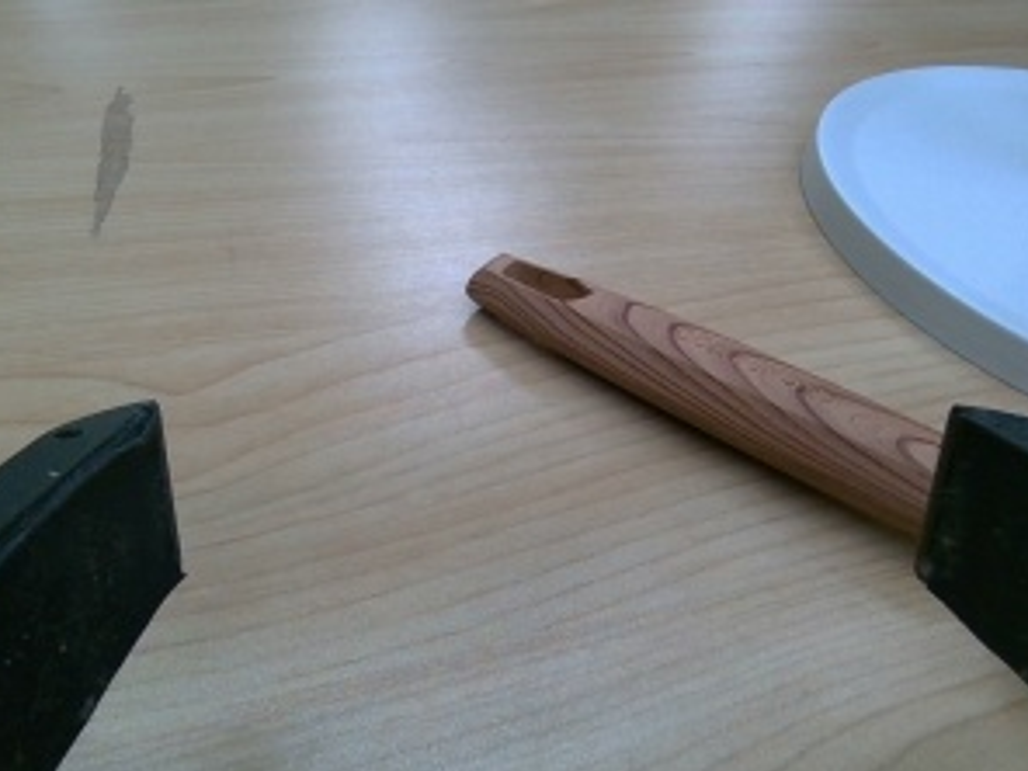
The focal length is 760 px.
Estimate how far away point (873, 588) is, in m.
0.139
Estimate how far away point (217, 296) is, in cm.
18.5
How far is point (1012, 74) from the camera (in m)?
0.292
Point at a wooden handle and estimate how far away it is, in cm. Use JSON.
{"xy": [859, 453], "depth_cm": 14.0}
